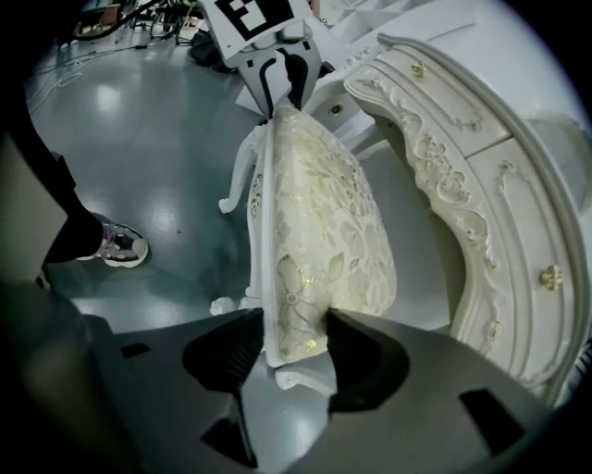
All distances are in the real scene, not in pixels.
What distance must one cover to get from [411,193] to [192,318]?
926mm

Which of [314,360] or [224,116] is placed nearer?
[314,360]

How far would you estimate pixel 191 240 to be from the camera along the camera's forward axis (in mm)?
384

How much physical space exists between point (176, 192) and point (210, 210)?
0.14 m

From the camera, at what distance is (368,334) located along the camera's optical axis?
0.05m

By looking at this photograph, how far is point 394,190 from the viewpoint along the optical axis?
556 mm

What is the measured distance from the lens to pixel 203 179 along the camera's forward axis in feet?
1.51

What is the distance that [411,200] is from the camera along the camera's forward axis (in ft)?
1.64

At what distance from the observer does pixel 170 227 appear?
1.149 feet

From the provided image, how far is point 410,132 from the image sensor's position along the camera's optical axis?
0.17 m

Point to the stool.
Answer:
(326, 222)

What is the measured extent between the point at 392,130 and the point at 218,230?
2.619ft

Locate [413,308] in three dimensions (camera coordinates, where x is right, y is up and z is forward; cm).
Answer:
(49.3, -29.8, 46.2)

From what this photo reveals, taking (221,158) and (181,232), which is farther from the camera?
(221,158)

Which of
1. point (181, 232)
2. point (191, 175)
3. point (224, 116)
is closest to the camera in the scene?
point (181, 232)

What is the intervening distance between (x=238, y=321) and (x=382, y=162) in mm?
818

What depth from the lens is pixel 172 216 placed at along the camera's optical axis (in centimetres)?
36.1

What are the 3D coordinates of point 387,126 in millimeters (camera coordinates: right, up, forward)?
(384, 485, 444)
